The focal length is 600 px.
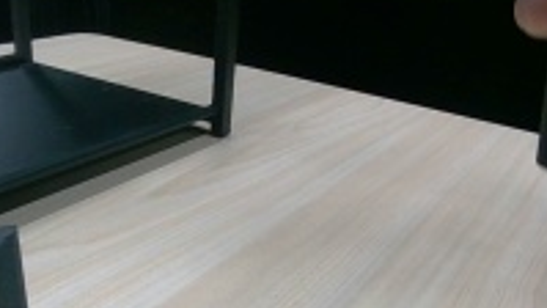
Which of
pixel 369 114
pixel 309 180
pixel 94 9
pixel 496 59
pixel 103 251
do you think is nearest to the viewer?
pixel 103 251

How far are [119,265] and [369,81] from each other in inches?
35.74

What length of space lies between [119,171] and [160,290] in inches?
4.16

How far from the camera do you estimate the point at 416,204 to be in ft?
0.910

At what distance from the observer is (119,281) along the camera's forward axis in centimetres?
20.1

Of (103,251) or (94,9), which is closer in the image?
(103,251)

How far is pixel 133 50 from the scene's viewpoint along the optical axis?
0.544m

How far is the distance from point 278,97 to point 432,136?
0.375 ft

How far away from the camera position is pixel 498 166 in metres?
0.332

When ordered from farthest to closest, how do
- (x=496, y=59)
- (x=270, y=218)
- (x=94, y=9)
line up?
(x=94, y=9) → (x=496, y=59) → (x=270, y=218)

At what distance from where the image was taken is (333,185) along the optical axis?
0.955ft

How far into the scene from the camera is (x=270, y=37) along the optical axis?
3.742 feet

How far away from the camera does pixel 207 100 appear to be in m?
0.420

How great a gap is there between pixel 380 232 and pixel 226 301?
8.3cm

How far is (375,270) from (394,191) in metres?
0.079

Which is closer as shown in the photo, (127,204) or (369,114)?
(127,204)

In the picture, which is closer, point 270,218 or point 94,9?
point 270,218

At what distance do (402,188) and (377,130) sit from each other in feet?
0.289

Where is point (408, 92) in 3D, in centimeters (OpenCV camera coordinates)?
(23.0, -10.4, 103.7)

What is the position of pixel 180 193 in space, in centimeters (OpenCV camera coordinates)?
(-4.2, 1.8, 27.0)

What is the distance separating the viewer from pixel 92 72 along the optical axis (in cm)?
46.2

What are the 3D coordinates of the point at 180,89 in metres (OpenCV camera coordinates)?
(-0.068, -0.046, 0.439)

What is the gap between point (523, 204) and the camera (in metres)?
0.286
